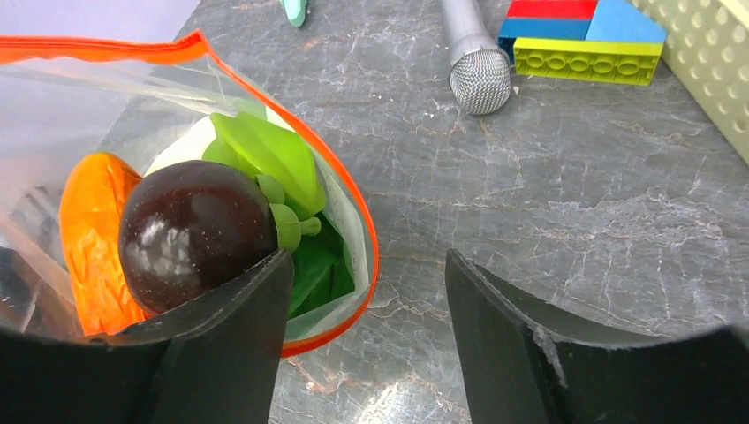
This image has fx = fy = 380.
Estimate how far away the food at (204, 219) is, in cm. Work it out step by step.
Physical span ≈ 6.5 cm
Opposite edges: (121, 261), (276, 184)
Span in the image = √((276 − 121)² + (261 − 184)²) = 173 px
Depth = focal length × physical span / span in the image = 380 × 6.5 / 173 = 14.3 cm
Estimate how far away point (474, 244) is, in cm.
28.2
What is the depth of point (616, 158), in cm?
26.5
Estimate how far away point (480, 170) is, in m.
0.302
